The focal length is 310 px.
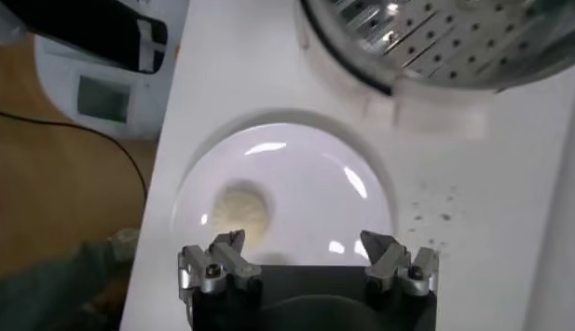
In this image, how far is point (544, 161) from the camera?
0.452 metres

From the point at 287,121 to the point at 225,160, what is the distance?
10.7cm

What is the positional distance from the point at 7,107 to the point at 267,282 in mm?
1548

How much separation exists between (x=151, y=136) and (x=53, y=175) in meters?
0.544

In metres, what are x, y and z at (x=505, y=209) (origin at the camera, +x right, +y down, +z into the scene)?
(0.324, 0.065, 0.453)

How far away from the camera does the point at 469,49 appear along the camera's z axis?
1.011 feet

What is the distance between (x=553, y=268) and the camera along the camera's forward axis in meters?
0.450

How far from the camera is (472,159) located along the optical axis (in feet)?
1.486

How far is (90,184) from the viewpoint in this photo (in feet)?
4.077

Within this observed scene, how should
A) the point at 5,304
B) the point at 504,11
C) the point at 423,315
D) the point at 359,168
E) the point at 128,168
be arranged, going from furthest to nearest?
the point at 128,168, the point at 5,304, the point at 359,168, the point at 504,11, the point at 423,315

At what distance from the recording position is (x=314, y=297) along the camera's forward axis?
0.141 metres

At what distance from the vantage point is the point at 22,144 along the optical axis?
1239mm

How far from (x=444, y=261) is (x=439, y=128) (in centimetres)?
19.8

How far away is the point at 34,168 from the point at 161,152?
3.771 ft

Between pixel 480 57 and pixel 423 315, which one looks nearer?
pixel 423 315

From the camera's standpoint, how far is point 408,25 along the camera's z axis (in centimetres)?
30.8

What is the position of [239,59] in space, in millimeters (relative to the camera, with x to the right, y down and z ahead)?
(-71, -156, 455)

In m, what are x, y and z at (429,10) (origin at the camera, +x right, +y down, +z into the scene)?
(0.142, -0.155, 0.308)

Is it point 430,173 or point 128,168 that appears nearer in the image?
point 430,173

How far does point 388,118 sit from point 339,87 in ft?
0.279

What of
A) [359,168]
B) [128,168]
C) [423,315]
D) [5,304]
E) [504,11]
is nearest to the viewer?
[423,315]

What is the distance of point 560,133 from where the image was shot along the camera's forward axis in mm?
451
